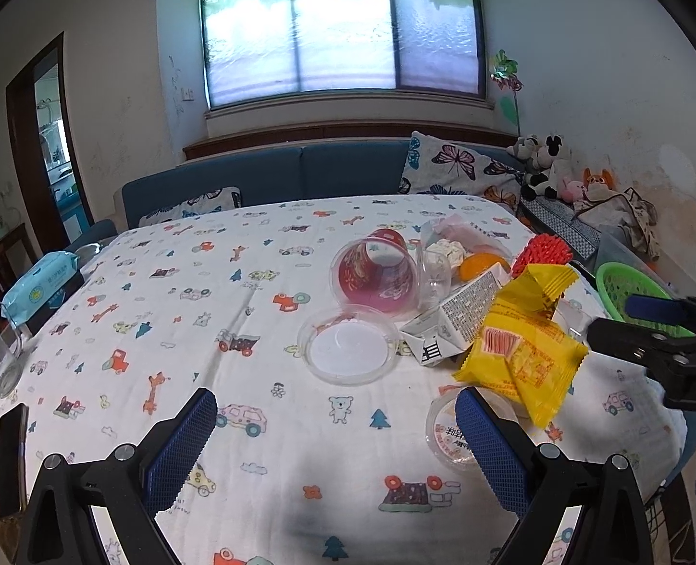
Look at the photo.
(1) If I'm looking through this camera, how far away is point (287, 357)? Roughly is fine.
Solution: About 27 centimetres.
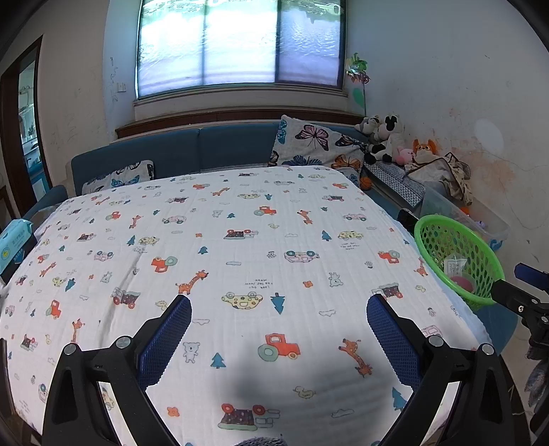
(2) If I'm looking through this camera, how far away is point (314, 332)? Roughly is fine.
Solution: About 22 centimetres.
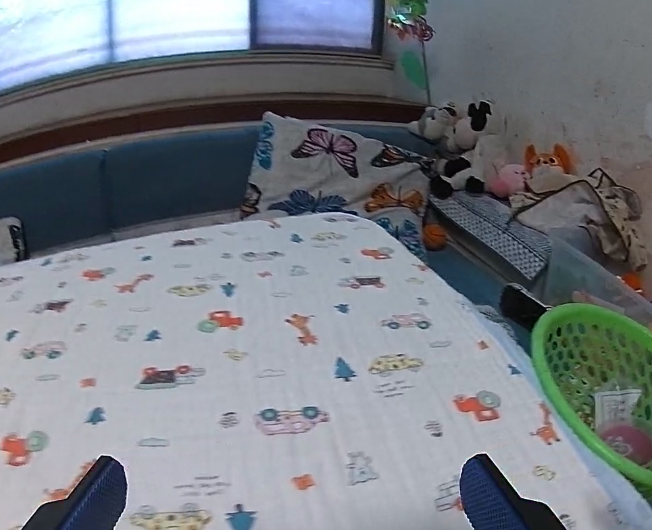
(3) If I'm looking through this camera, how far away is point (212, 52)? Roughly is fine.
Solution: About 178 centimetres.
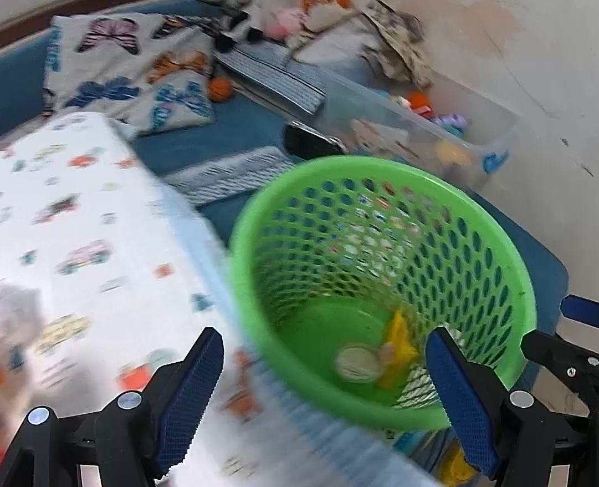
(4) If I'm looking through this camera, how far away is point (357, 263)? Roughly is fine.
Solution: About 45 centimetres.
